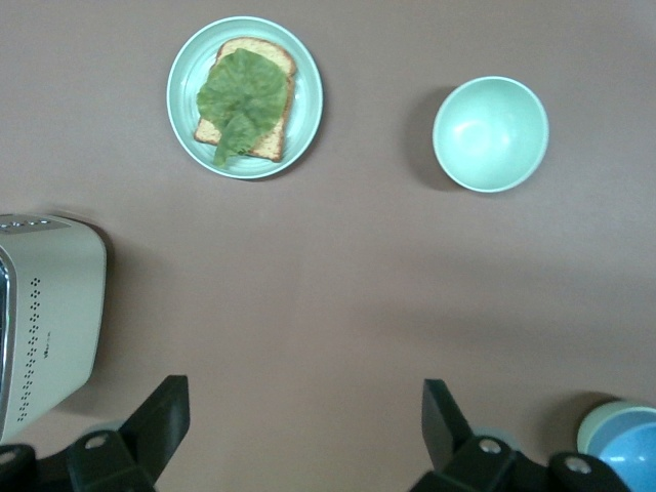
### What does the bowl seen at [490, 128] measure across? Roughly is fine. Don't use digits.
fourteen centimetres

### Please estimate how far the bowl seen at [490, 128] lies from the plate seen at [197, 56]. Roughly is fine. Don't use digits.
thirty-nine centimetres

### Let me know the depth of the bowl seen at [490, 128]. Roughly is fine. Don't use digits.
fifty-one centimetres

